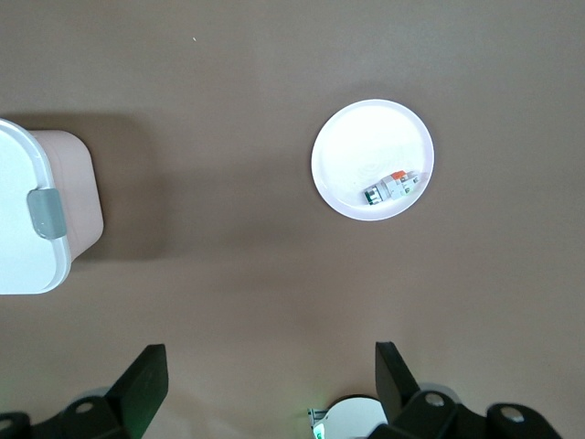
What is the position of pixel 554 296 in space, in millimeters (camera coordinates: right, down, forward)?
(449, 131, 605)

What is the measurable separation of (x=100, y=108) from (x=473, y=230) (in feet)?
2.070

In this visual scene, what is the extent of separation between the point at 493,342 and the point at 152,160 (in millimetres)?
678

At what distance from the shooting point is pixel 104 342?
692mm

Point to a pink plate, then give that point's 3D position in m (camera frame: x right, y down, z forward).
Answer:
(366, 146), at (0.110, -0.114, 0.544)

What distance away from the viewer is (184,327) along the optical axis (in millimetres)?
670

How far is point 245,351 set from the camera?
2.224ft

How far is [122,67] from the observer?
53.3 cm

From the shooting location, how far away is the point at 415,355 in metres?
0.658

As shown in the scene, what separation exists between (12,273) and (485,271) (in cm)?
71.9

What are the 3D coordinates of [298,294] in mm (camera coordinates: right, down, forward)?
(7, 132, 633)

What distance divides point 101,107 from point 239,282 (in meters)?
0.363

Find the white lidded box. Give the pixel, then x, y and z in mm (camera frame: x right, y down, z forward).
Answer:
(28, 209), at (-336, -14, 443)

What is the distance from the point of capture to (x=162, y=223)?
1.993 feet

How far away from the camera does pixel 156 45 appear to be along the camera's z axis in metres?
0.521

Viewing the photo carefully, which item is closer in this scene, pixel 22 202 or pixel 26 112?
pixel 22 202

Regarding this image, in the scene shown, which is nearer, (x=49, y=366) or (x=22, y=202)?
(x=22, y=202)

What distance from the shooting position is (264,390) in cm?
70.4
